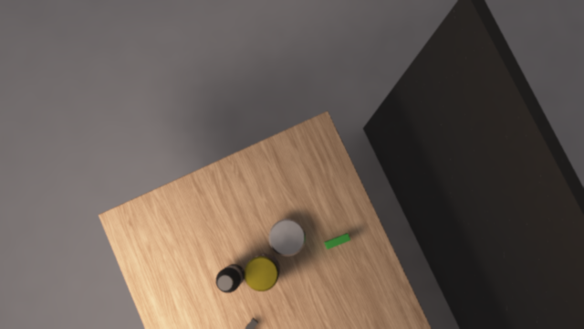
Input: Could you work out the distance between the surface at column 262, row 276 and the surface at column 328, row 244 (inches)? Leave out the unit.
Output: 6.9
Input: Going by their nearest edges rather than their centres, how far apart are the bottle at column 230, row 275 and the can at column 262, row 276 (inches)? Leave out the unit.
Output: 0.4
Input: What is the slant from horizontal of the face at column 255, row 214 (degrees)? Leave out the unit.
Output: 0
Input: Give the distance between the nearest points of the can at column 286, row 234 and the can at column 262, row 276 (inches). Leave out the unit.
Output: 0.5
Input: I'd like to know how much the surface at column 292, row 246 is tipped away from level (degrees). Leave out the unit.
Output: 0
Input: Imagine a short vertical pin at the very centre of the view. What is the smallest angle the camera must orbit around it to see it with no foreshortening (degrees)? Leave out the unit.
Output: 83
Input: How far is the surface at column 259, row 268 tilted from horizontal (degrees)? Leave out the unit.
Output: 0
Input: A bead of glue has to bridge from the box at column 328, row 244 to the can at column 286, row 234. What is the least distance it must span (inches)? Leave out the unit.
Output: 1.7
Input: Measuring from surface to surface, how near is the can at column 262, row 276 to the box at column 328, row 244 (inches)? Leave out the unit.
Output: 4.6
